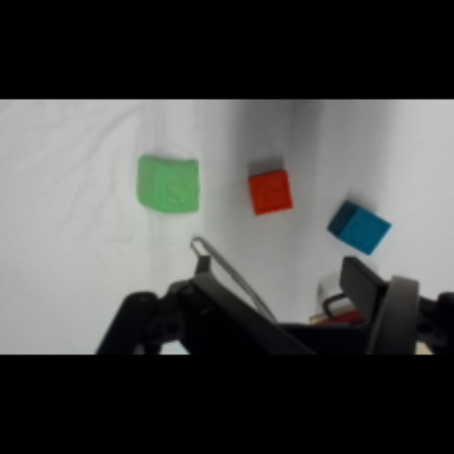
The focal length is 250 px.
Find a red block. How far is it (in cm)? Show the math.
Pixel: (270, 193)
Opposite edges: (251, 196), (289, 189)
Span in pixels = sqrt((289 - 251)^2 + (196 - 189)^2) = 39 px
Actual span: about 5.6 cm
Depth = focal length * actual span / span in pixels = 250 * 5.6 / 39 = 35.9 cm
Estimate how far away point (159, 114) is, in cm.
38.9
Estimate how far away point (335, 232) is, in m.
0.387
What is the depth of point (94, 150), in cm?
40.8
